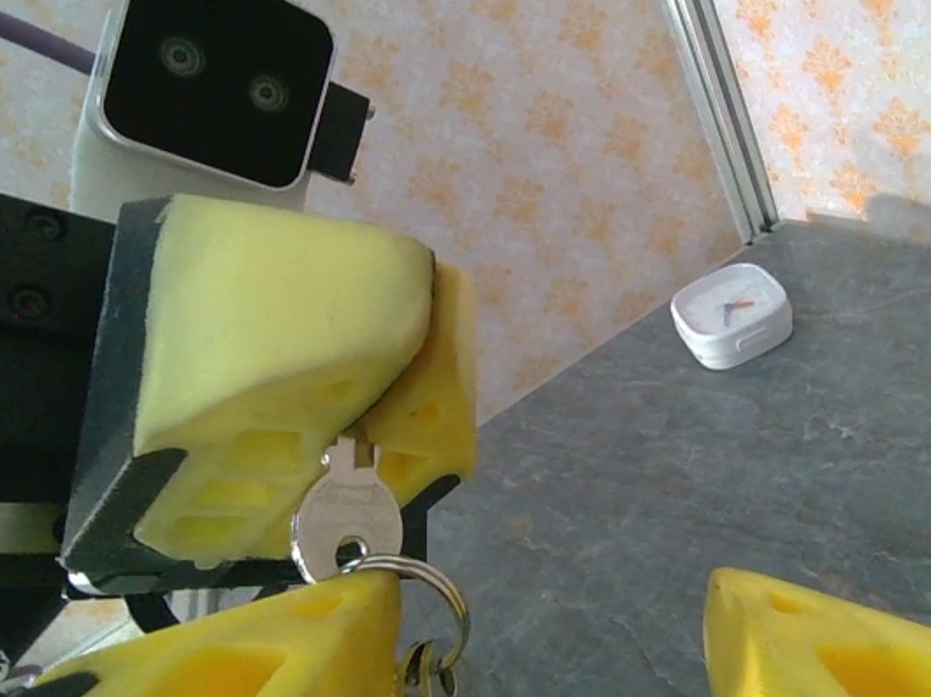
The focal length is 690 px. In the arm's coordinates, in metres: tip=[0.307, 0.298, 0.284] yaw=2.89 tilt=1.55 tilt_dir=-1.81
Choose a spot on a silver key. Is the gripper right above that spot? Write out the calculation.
Silver key: at (341, 515)
Spot straight below the gripper: (549, 601)
Error right in the image ≈ -0.027 m
Error up in the image ≈ 0.012 m
Image right, in the arm's axes = (cos(yaw), sin(yaw)) = (cos(2.89), sin(2.89)) = (-0.969, 0.249)
Image up, in the arm's axes = (-sin(yaw), cos(yaw)) = (-0.249, -0.969)
Move = error right × image right + error up × image up = -0.027 × (-0.969, 0.249) + 0.012 × (-0.249, -0.969) = (0.023, -0.018) m
Target = tip + move = (0.307, 0.298) + (0.023, -0.018) = (0.330, 0.280) m
Length of the move = √(0.023² + (-0.018)²) = 0.029 m
Lined up (within 0.02 m)? 0.029 ≥ 0.02, so no
